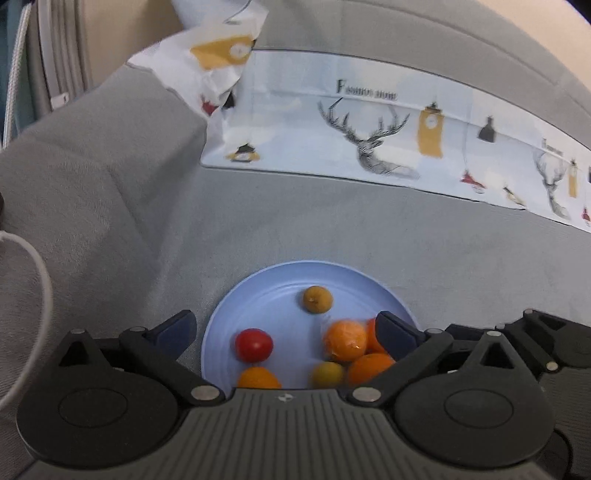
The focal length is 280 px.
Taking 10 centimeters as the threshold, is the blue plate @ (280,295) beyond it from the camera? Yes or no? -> Yes.
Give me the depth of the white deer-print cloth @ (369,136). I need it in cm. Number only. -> 51.0
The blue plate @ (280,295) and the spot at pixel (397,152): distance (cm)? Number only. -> 41.2
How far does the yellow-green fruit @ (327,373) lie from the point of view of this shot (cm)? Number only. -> 19.9
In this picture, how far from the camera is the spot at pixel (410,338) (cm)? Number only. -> 10.3
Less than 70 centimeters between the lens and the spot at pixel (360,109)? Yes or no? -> Yes.
